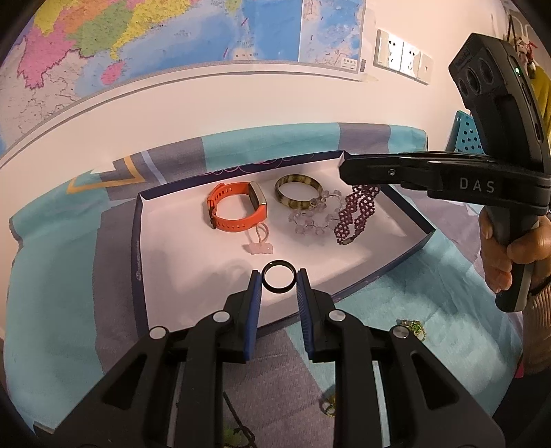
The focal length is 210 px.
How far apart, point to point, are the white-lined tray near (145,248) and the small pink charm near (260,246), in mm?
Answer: 121 mm
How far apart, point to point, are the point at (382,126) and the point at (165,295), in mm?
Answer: 517 mm
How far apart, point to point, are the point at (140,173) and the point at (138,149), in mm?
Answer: 38 mm
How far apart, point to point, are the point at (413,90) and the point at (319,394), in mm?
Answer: 636 mm
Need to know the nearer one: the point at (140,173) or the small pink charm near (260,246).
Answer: The small pink charm near (260,246)
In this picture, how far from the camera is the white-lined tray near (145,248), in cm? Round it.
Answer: 19 cm
